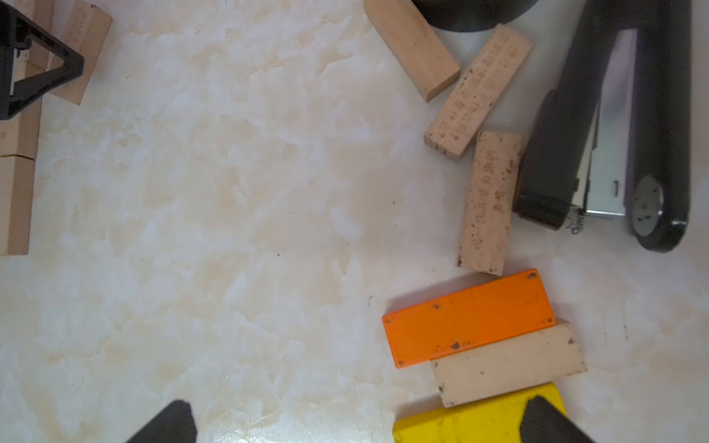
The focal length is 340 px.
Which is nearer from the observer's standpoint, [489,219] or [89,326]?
[489,219]

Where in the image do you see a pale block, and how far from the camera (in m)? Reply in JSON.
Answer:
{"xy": [510, 366], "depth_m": 0.183}

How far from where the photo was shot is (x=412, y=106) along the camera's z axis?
0.225 m

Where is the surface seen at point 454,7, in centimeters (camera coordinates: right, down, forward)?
(6.0, -11.8, 20.4)

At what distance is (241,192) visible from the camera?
0.245 m

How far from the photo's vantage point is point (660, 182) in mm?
164

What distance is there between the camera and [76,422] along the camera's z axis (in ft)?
0.832

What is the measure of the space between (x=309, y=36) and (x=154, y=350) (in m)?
0.239

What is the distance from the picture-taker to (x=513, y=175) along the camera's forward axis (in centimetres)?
19.3

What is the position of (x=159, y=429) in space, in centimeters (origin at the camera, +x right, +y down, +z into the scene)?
(-4.6, 4.6, 8.1)

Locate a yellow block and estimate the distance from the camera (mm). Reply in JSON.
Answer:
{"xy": [460, 438], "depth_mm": 183}

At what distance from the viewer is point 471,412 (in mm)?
183

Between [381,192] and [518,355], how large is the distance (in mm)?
116

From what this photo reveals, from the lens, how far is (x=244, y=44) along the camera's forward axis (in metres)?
0.258

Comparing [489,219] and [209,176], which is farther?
[209,176]

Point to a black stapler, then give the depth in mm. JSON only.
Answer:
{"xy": [628, 92], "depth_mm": 177}

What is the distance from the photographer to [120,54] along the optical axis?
11.11 inches

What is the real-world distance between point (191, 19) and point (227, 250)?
0.176 m

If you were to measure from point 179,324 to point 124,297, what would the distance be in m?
0.052

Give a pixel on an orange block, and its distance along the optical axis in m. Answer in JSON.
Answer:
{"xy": [466, 318], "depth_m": 0.191}

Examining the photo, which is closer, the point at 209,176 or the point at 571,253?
the point at 571,253
